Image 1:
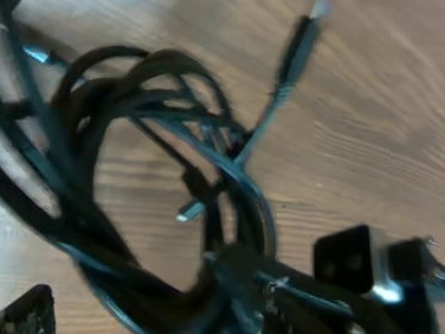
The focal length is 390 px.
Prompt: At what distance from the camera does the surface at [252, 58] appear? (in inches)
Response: 10.7 in

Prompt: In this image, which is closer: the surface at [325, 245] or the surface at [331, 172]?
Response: the surface at [325, 245]

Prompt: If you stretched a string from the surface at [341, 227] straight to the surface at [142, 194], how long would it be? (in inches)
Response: 9.9 in

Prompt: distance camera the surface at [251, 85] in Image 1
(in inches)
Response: 11.1 in

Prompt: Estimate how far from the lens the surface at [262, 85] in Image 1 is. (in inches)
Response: 11.3 in

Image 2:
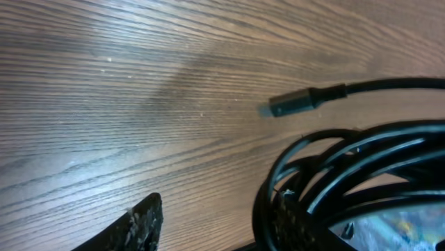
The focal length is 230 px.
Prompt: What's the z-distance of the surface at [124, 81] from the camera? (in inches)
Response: 7.3 in

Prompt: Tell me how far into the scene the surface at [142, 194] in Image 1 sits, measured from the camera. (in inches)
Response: 11.1 in

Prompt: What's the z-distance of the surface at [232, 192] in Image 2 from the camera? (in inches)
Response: 12.0 in

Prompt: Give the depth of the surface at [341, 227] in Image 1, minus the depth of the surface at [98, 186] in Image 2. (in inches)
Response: 9.2 in

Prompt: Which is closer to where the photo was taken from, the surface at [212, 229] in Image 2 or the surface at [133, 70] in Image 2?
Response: the surface at [133, 70] in Image 2

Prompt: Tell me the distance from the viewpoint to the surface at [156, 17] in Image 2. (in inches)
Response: 7.0 in

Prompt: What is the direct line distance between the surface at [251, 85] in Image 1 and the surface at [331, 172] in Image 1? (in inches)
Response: 5.6 in

